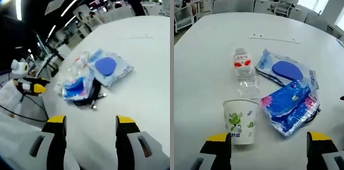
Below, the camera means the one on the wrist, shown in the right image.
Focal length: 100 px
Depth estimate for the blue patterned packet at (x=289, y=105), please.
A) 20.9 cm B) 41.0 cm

A

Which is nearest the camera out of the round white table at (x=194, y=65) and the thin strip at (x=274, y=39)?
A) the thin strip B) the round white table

B

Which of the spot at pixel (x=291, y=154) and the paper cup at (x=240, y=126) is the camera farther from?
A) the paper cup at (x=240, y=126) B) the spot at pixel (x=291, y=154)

B

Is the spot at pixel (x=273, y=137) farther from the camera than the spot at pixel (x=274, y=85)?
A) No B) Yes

A

